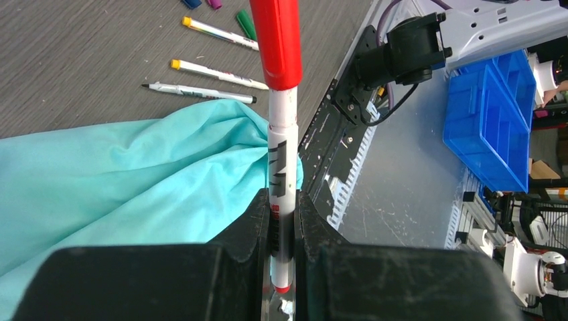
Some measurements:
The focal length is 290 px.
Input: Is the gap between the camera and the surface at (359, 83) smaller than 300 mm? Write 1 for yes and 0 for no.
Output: 0
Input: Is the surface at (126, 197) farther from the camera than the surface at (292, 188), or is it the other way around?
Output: surface at (126, 197)
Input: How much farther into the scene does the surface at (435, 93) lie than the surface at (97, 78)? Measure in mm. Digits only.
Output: 418
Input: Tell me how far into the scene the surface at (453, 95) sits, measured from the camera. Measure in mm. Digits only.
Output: 713
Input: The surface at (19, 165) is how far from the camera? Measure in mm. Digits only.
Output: 216
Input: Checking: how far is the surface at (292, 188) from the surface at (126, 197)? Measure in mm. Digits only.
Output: 229
